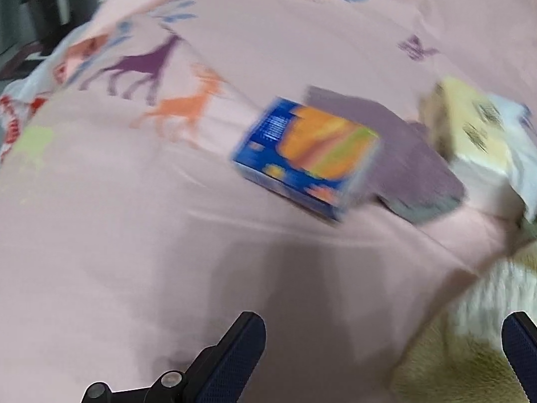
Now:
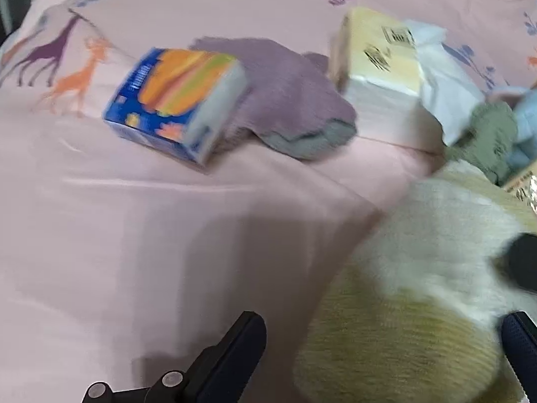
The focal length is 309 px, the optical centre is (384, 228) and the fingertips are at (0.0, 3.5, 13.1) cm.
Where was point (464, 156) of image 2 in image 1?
out of view
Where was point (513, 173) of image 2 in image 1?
out of view
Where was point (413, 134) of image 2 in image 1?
[494, 204]
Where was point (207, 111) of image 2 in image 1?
[355, 180]
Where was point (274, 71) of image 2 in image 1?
[391, 140]
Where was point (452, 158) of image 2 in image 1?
[533, 235]
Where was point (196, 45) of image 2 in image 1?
[312, 97]
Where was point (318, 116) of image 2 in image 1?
[436, 191]
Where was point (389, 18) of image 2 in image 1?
[475, 90]
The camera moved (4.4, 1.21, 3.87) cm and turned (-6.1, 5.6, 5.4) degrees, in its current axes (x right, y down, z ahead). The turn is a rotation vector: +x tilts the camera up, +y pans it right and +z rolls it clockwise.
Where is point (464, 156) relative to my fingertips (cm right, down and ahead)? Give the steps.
In image 1: out of view, so can't triangulate
Depth ≈ 17.0 cm
Right of the camera ≈ 4.6 cm
Down from the camera ≈ -4.1 cm
From the fingertips = (right, down, depth) - fingertips = (4.6, -4.1, 17.0) - (0.0, 3.5, 13.1) = (4.6, -7.6, 3.9) cm
Is that point where the fingertips would close? no
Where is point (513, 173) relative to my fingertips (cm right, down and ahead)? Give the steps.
In image 1: out of view, so can't triangulate
Depth ≈ 21.2 cm
Right of the camera ≈ 9.6 cm
Down from the camera ≈ -4.0 cm
From the fingertips = (right, down, depth) - fingertips = (9.6, -4.0, 21.2) - (0.0, 3.5, 13.1) = (9.6, -7.5, 8.1) cm
Is that point where the fingertips would close? no
